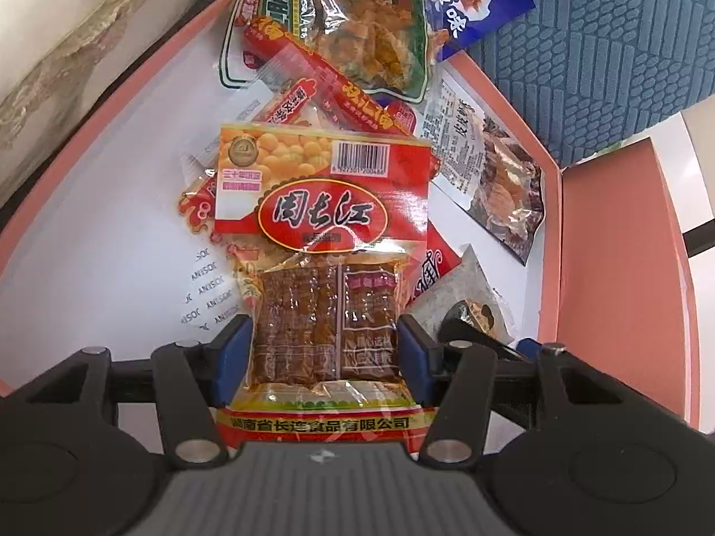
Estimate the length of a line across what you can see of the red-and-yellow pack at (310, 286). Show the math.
True size ≈ 6.8 cm
Opposite edges: (239, 285), (412, 288)
Apparent size = √((412 - 239)² + (288 - 285)²) = 173 px
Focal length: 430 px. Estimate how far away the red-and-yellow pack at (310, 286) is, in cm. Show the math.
Depth = focal length · true size / apparent size = 430 · 6.8 / 173 = 16.9 cm
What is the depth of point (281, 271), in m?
0.17
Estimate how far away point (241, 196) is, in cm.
17.0
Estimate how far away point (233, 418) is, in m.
0.14
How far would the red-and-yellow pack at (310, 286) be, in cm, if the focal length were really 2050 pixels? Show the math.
Depth = focal length · true size / apparent size = 2050 · 6.8 / 173 = 80.6 cm
